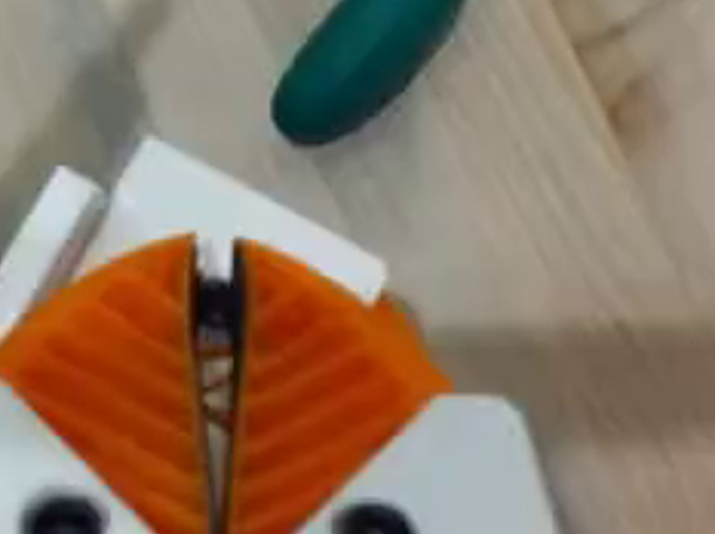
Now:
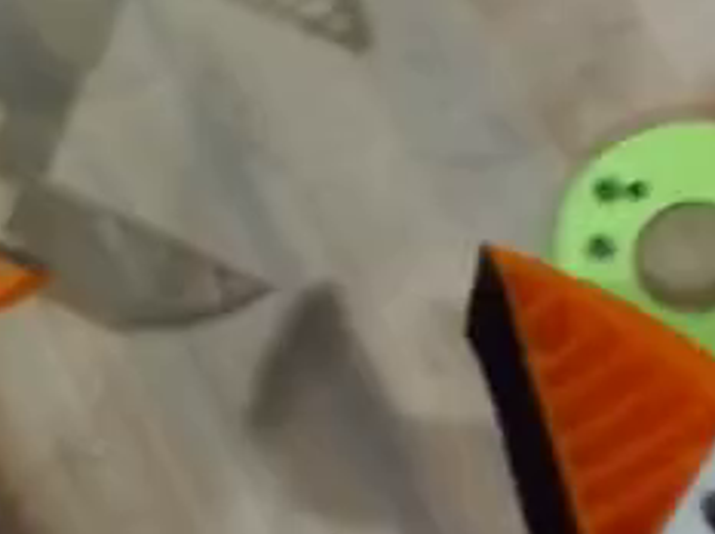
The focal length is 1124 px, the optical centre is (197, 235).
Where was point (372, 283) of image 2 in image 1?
out of view
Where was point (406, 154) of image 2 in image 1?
out of view
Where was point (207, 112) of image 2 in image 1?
hidden
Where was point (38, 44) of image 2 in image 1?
hidden
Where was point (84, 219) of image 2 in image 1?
out of view
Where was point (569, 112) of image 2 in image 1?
out of view
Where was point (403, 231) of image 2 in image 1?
out of view
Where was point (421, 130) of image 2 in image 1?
out of view
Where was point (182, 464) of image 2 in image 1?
out of view
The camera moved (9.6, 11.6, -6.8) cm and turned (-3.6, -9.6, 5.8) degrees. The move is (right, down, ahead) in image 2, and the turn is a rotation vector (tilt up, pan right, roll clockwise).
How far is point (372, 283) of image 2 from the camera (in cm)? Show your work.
Same point in image 1: out of view, so can't triangulate
Depth by eye ≈ 41.5 cm
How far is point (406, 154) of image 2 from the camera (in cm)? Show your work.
Same point in image 1: out of view, so can't triangulate
Depth by eye ≈ 41.1 cm
